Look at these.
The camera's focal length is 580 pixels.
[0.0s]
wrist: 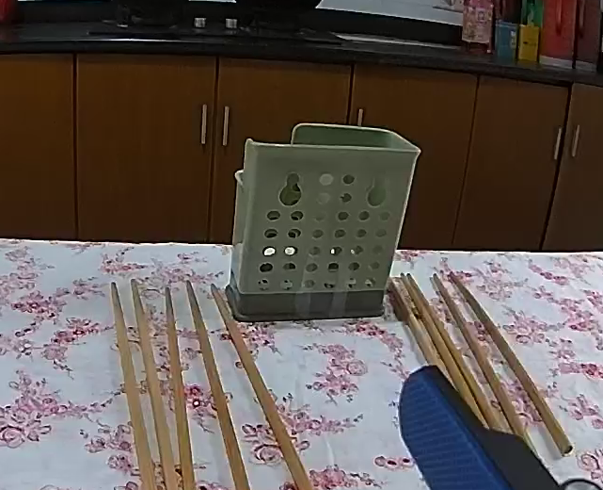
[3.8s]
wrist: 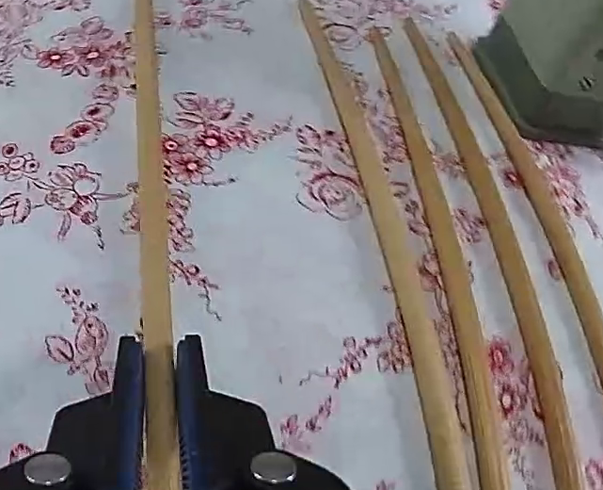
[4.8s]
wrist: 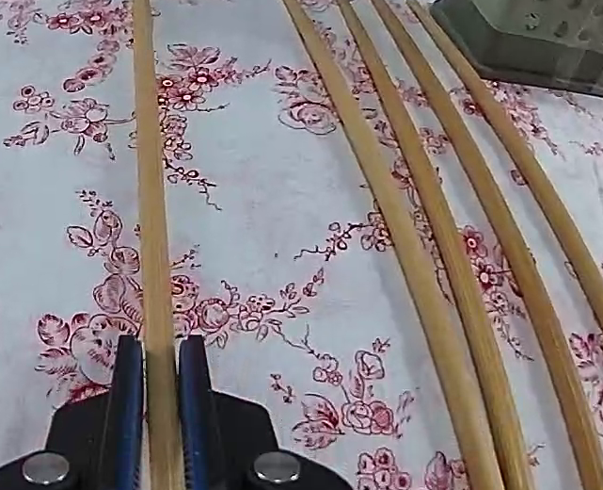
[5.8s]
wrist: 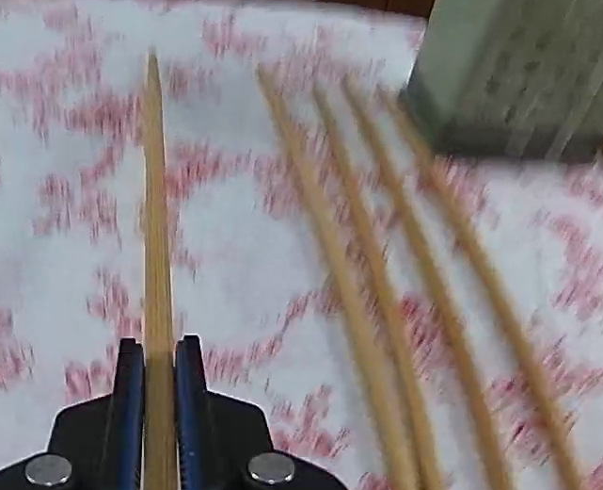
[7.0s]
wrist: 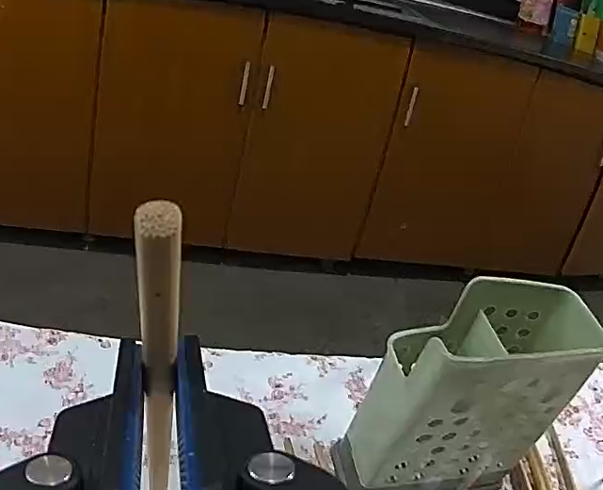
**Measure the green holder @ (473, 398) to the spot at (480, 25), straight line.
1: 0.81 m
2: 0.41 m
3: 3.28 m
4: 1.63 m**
4

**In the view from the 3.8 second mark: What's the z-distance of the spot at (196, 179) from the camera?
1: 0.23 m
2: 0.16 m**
2

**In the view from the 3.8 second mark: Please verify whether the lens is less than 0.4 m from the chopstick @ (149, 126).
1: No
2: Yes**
2

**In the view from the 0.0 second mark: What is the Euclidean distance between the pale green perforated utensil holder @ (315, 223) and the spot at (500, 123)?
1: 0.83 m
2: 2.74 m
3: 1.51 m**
3

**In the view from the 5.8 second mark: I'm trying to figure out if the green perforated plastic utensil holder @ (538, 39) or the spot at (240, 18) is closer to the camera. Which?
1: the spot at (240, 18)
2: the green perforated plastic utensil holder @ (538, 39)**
2

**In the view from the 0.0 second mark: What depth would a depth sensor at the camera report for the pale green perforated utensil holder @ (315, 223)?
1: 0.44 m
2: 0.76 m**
1

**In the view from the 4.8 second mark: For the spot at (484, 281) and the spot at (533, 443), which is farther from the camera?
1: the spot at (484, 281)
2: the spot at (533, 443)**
1

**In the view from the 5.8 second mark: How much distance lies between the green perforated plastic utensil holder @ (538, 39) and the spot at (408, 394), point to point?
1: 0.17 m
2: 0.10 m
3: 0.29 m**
1

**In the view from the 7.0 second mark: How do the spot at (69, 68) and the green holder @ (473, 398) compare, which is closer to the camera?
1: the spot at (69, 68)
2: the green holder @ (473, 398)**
2

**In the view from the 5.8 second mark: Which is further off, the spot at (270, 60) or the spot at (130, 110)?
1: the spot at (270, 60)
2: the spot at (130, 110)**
1

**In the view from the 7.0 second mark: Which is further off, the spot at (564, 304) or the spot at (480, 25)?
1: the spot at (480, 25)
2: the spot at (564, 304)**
1

